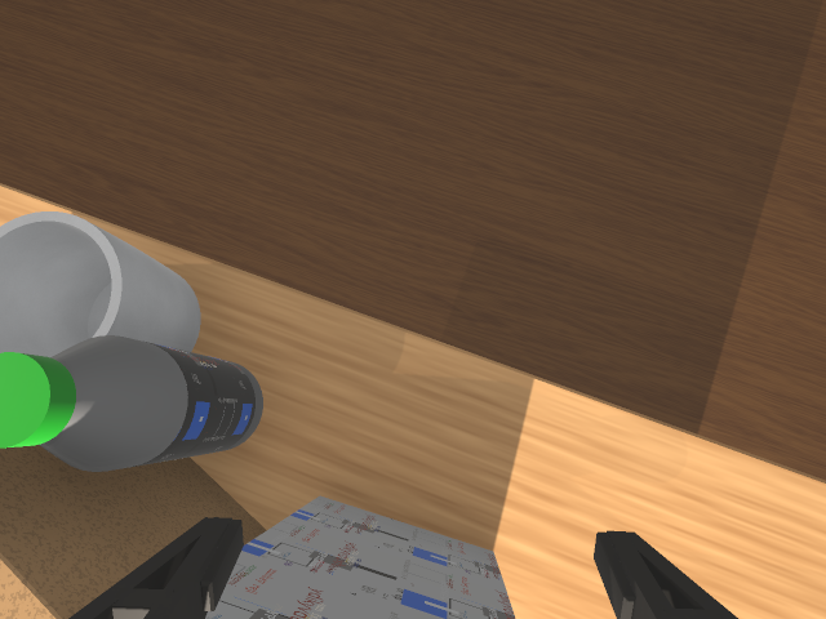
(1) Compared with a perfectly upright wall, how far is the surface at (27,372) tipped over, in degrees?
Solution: 90 degrees
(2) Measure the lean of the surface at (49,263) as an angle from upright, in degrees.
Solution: 1 degree
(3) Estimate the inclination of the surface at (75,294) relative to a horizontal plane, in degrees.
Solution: 87 degrees
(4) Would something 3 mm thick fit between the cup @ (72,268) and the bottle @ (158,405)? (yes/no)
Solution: Yes
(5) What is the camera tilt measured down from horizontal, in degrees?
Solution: 79 degrees
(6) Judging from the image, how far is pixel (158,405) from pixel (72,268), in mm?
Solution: 155 mm
